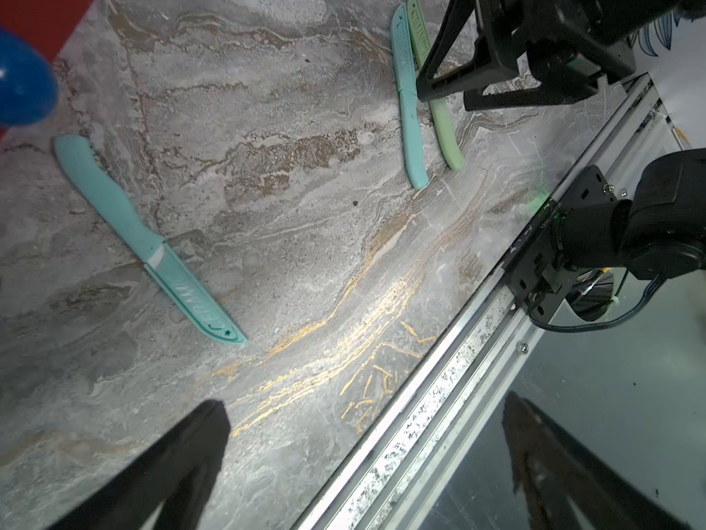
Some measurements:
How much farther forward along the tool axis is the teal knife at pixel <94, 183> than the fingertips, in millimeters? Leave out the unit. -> 129
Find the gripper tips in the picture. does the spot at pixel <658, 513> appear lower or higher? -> lower
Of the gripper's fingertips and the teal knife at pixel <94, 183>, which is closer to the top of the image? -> the teal knife at pixel <94, 183>
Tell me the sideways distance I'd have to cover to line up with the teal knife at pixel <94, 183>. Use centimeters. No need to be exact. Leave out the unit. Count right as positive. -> -18
